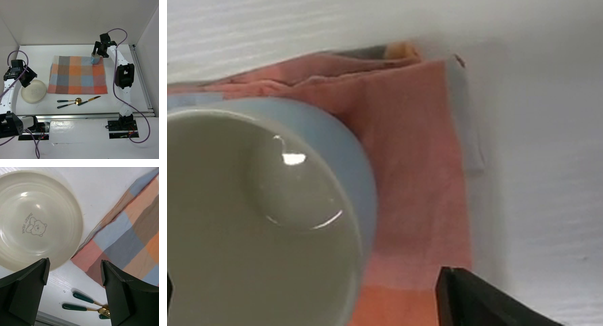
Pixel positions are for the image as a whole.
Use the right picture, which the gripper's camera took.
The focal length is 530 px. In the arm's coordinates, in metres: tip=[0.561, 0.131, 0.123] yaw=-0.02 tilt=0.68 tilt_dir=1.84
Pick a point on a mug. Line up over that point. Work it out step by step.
Mug: pixel (221, 244)
Going straight down, the gripper lands at: (358, 208)
Offset right in the picture ≈ -0.047 m
Offset up in the picture ≈ -0.007 m
Picture right, in the arm's axes = (cos(yaw), sin(yaw)) = (cos(-0.02), sin(-0.02)) = (1.000, -0.020)
Picture up, in the arm's axes = (-sin(yaw), cos(yaw)) = (0.020, 1.000)
Move = offset right · picture right + offset up · picture up = -0.047 · (1.000, -0.020) + (-0.007) · (0.020, 1.000) = (-0.047, -0.006) m
Goal = tip + move = (0.561, 0.131) + (-0.047, -0.006) = (0.514, 0.125) m
Length of the move = √((-0.047)² + (-0.006)²) = 0.047 m
Lined up before moving (within 0.02 m)? 0.047 ≥ 0.02, so no
